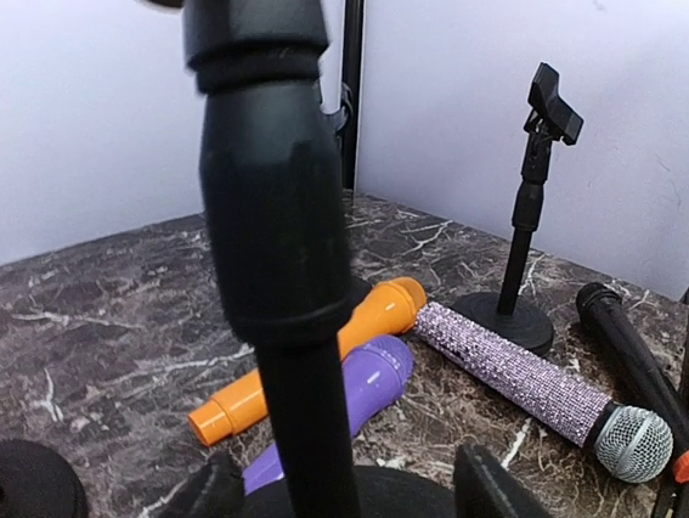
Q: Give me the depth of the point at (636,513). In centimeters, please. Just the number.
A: 18.8
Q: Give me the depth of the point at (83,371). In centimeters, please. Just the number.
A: 29.6
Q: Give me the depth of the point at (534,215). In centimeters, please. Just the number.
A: 33.3
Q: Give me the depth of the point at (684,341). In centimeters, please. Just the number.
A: 36.2
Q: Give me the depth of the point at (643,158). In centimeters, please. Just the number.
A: 49.7
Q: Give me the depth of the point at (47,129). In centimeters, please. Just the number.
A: 47.7
